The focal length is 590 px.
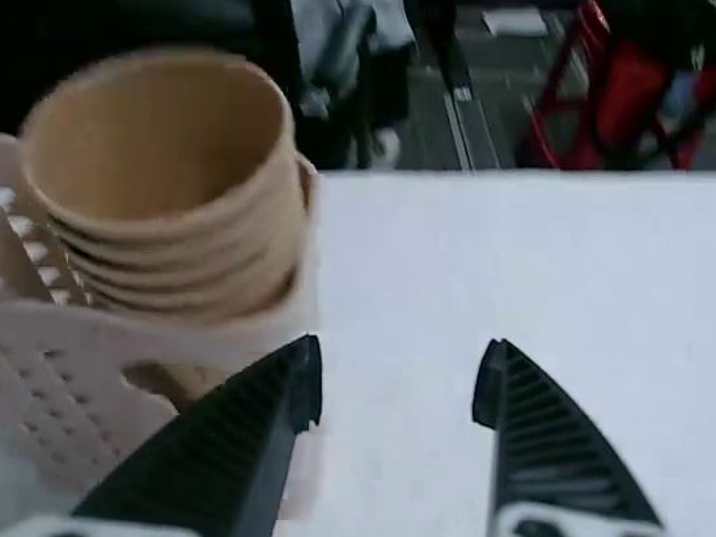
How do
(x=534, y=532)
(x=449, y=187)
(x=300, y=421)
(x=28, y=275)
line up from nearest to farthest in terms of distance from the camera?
1. (x=534, y=532)
2. (x=300, y=421)
3. (x=28, y=275)
4. (x=449, y=187)

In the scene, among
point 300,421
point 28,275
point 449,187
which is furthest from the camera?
point 449,187

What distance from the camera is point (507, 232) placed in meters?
0.40

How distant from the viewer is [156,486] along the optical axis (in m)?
0.09

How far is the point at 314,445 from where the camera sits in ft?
1.01

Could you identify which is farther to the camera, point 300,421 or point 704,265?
point 704,265

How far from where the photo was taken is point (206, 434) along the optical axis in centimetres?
9.8

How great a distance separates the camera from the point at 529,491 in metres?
0.09

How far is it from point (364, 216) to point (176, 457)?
321 mm

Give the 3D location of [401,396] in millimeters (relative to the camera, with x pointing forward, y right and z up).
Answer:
(325, 23, -69)

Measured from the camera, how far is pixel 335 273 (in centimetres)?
37.5

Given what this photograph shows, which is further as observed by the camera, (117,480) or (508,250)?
(508,250)

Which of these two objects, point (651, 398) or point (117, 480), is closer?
point (117, 480)

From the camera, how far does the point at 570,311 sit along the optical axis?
1.181ft

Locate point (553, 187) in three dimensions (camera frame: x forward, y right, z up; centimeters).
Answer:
(42.4, 13.8, 5.7)

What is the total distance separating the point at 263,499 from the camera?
0.10 meters

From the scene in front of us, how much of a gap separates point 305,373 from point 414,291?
249 millimetres

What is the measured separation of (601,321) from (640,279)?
0.04 m

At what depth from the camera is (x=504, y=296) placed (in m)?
0.36

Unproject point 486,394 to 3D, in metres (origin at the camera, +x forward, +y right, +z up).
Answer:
(0.119, 0.025, -0.025)

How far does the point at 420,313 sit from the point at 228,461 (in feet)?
0.89

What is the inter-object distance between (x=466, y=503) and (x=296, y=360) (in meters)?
0.21

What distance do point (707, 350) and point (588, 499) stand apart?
1.016ft
